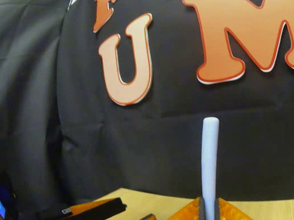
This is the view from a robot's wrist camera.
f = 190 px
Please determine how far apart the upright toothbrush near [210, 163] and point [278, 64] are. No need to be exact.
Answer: approximately 13 in
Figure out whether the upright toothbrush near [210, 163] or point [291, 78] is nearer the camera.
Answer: the upright toothbrush near [210, 163]
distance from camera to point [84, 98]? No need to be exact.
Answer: approximately 31 in
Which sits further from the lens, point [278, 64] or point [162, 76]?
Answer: point [162, 76]
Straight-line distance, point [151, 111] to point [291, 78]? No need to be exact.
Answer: approximately 15 in
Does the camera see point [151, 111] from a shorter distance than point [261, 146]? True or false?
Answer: false
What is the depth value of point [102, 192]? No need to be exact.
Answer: approximately 33 in
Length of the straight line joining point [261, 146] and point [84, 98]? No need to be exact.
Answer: approximately 28 in
